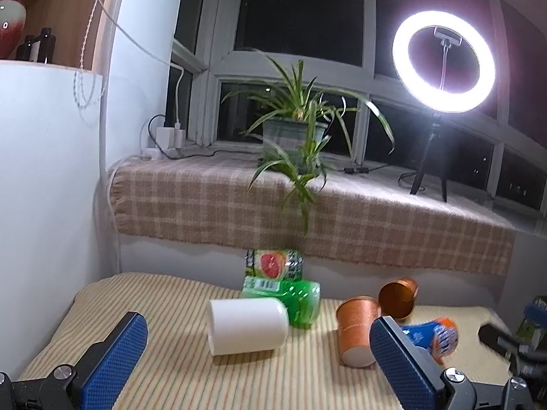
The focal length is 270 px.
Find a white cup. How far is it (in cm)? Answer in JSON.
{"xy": [241, 325], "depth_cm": 30.7}
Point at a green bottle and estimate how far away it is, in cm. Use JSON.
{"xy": [299, 298], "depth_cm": 37.8}
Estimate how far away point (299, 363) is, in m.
0.330
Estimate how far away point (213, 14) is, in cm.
87.5
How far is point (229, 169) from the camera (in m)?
0.523
